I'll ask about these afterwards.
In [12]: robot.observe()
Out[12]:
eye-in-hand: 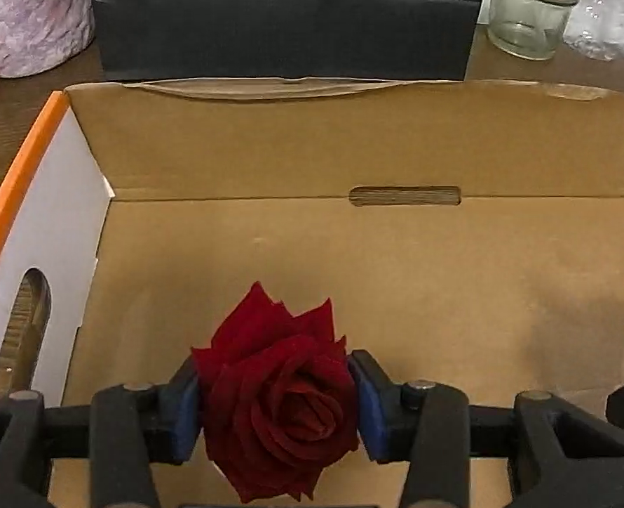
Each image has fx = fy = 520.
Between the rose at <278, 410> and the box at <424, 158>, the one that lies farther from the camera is the box.
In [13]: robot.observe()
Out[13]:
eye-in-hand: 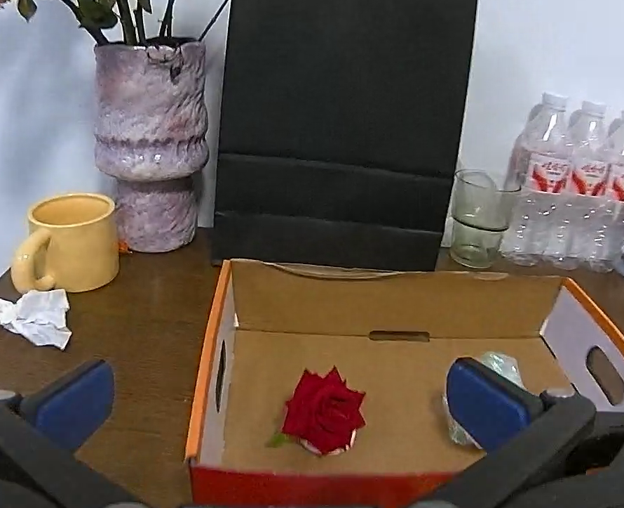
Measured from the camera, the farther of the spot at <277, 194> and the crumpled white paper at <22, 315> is the spot at <277, 194>.
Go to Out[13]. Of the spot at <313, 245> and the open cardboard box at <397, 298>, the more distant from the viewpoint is the spot at <313, 245>.
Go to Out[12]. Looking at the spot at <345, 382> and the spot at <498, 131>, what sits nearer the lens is the spot at <345, 382>.
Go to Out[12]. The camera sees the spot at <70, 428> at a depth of 9.1 centimetres.
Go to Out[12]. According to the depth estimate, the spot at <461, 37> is 32.2 centimetres from the camera.
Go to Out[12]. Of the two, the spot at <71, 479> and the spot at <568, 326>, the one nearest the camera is the spot at <71, 479>.
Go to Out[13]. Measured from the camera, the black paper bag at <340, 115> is 53.2 centimetres away.
